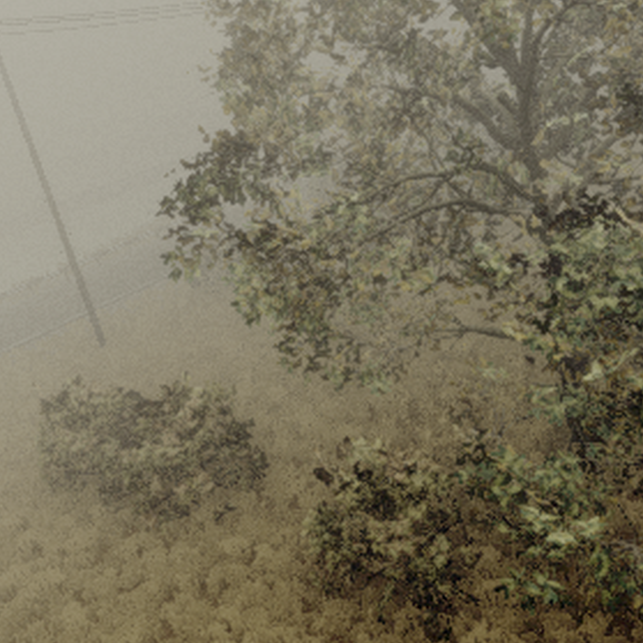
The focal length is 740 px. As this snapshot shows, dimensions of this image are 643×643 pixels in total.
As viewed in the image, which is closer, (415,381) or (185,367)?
(415,381)

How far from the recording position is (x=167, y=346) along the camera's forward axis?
1000 inches

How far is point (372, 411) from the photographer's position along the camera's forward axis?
1879cm

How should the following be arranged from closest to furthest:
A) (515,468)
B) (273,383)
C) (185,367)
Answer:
(515,468), (273,383), (185,367)

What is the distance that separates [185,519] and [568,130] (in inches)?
425

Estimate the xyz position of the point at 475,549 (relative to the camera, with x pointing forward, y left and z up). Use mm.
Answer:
(12708, -2483, -3726)

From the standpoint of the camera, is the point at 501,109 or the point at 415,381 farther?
the point at 415,381

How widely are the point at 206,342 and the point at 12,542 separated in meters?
10.7

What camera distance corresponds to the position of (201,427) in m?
16.0

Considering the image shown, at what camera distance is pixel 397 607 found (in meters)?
11.9

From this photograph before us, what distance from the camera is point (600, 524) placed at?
31.6ft

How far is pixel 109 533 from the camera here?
16.3 m

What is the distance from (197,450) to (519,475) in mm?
6989

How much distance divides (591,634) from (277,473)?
7.28 m

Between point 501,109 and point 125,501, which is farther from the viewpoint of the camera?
point 125,501

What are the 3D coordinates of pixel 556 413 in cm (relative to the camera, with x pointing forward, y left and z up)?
(1153, -348, -135)

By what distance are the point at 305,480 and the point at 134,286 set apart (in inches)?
836

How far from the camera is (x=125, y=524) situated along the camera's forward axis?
16.8 metres

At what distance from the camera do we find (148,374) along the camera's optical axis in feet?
78.0

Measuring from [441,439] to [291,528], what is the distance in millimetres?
3788

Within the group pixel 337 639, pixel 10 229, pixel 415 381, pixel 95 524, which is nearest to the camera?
pixel 337 639
